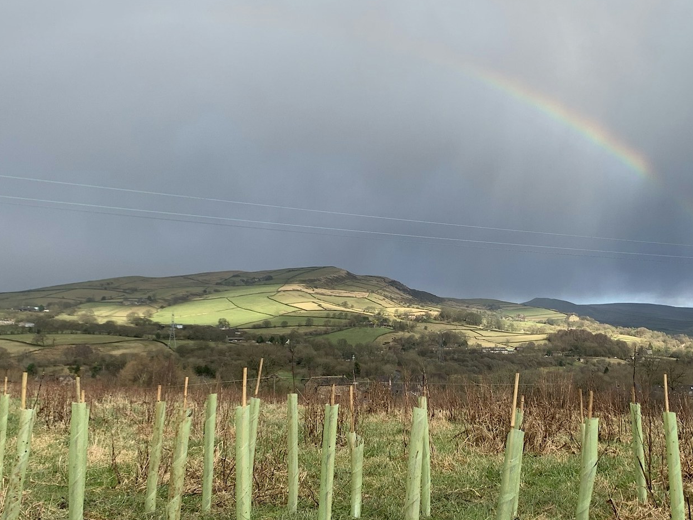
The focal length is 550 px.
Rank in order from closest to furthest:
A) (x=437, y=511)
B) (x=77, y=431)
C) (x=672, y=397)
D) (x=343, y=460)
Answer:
(x=77, y=431)
(x=437, y=511)
(x=343, y=460)
(x=672, y=397)

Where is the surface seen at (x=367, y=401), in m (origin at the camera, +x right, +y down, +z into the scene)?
(0.61, 3.90, 15.00)

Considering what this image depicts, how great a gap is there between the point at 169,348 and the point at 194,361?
10.8 metres

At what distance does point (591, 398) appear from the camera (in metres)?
5.34

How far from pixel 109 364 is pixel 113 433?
4518 cm

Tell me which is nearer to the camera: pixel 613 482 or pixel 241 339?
pixel 613 482

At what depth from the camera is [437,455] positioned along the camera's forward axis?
329 inches

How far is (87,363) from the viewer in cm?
5382

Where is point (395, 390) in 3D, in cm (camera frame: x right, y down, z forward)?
(164, 427, 1780)

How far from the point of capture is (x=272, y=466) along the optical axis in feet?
23.3

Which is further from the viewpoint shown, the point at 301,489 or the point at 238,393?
the point at 238,393

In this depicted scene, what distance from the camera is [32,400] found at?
13.4 metres

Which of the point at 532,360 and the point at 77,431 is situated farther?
the point at 532,360

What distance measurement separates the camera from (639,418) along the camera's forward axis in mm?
6385

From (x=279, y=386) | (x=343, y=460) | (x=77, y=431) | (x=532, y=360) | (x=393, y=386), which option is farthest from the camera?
(x=532, y=360)

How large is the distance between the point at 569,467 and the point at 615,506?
101 inches

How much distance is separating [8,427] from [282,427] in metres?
5.36

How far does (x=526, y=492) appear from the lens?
640 centimetres

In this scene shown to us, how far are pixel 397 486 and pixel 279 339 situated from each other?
58469 mm

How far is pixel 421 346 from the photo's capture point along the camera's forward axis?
2460 inches

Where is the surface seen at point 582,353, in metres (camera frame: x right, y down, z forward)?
(27.54, 10.99, 61.43)

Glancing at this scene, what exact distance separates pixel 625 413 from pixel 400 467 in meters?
8.15

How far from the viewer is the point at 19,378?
95.2ft
